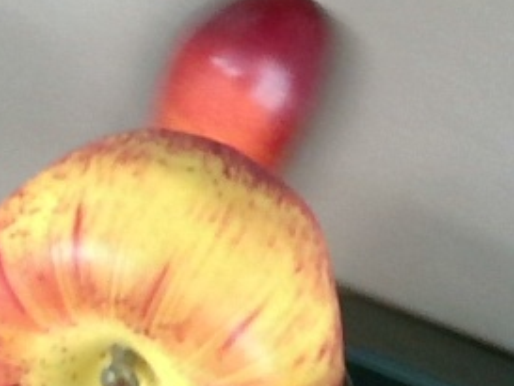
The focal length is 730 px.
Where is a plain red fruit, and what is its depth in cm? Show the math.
Pixel: (241, 85)
Edge pixels: (182, 41), (317, 91)
Size in the image = √((317 - 182)² + (91 - 41)²) = 144 px
True size ≈ 6.1 cm
Depth = focal length × true size / size in the image = 730 × 6.1 / 144 = 30.9 cm
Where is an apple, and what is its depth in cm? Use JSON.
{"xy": [136, 349], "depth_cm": 11.2}
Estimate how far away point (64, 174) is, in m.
0.12
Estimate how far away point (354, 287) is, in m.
0.36
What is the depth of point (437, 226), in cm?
34.6
